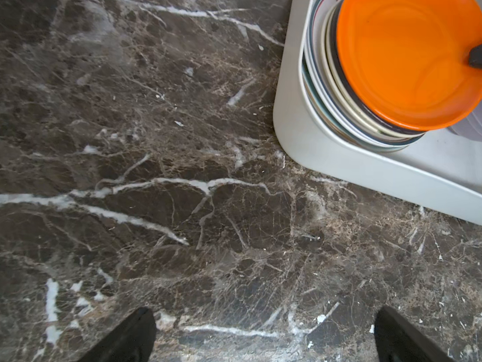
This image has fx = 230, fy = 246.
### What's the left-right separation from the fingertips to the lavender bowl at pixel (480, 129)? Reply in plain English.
For the lavender bowl at pixel (480, 129): 10.5 in to the right.

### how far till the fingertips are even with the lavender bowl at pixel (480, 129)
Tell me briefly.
8.3 in ahead.

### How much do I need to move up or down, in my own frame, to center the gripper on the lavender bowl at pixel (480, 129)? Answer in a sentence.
Moving 1.2 in up aligns it.

